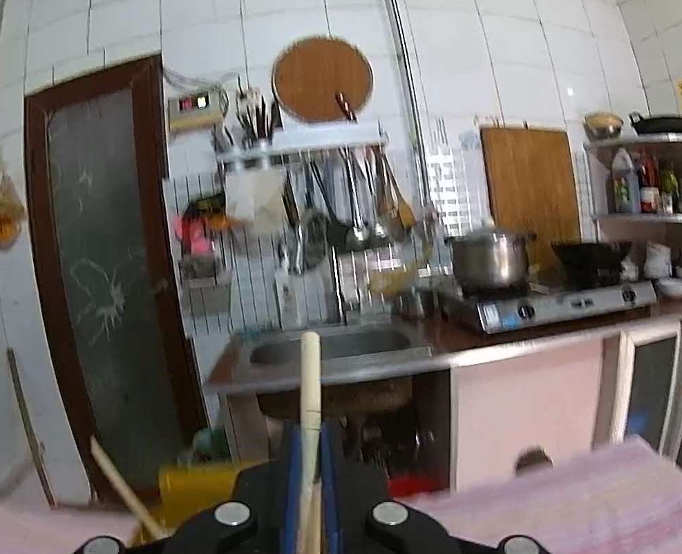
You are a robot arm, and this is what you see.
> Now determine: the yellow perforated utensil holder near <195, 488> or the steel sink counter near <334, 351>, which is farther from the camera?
steel sink counter
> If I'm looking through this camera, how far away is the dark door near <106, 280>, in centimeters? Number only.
148.6
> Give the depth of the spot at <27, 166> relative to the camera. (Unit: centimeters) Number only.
138.7
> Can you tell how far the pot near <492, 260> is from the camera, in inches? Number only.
46.7
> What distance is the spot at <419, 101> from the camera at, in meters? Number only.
1.526
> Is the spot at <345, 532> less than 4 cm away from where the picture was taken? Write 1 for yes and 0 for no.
0
